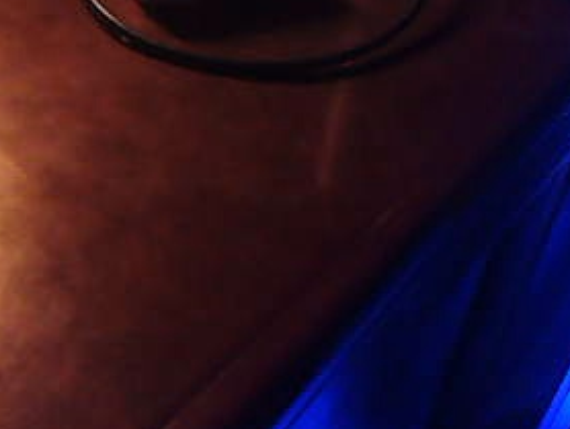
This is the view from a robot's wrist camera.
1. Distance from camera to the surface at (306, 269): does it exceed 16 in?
nope
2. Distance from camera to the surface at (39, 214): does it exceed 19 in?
nope
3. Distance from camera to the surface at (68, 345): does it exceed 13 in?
nope
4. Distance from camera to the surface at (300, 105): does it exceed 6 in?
yep
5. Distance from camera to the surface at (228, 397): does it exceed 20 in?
nope
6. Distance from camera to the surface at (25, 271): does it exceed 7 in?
yep
